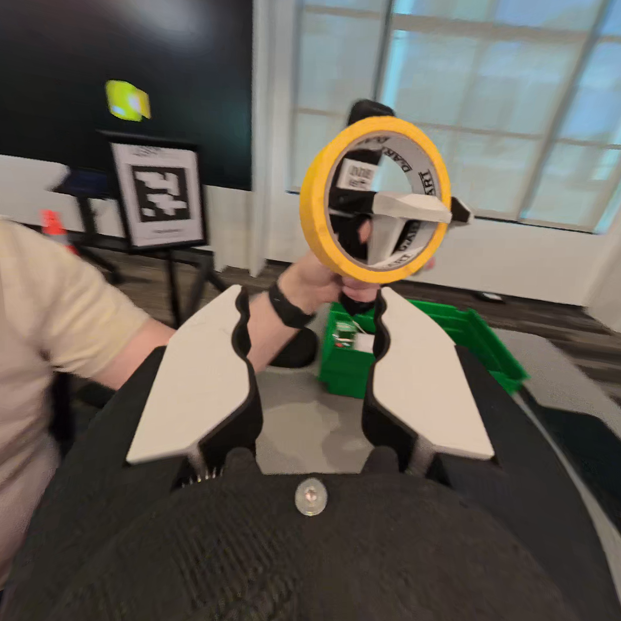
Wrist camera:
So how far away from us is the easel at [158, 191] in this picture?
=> 793 mm.
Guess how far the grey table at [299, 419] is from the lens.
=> 418 mm.
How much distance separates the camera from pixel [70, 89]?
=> 1237 mm.
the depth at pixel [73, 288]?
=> 325 mm.
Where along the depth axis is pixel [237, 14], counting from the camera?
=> 1044 mm.
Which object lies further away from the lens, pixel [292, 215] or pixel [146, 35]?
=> Pixel [292, 215].
